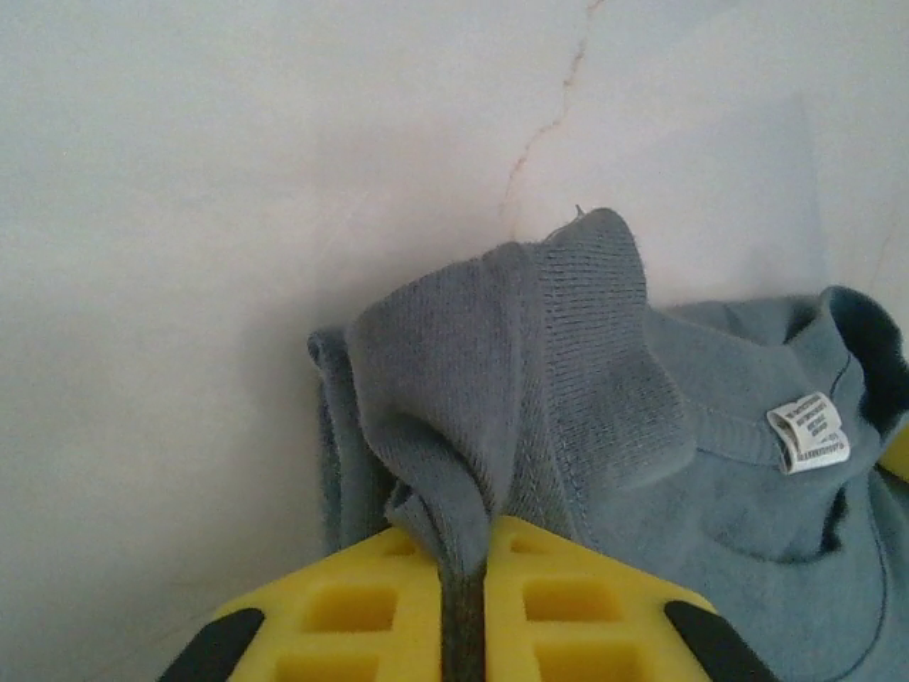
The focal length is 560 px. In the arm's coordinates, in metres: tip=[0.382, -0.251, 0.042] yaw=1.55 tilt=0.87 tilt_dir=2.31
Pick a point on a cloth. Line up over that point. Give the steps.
Cloth: at (516, 382)
Where the gripper would land: (397, 527)
Error right in the image: about -0.002 m
Error up in the image: about 0.028 m
Image right, in the arm's axes = (cos(yaw), sin(yaw)) = (cos(1.55), sin(1.55)) = (0.021, 1.000)
Image up, in the arm's axes = (-sin(yaw), cos(yaw)) = (-1.000, 0.021)
Move = error right * image right + error up * image up = -0.002 * (0.021, 1.000) + 0.028 * (-1.000, 0.021) = (-0.028, -0.001) m
Target = tip + move = (0.382, -0.251) + (-0.028, -0.001) = (0.354, -0.252) m
Distance to move = sqrt((-0.028)^2 + (-0.001)^2) = 0.028 m
Lined up before moving (within 0.02 m)? 0.028 >= 0.02, so no
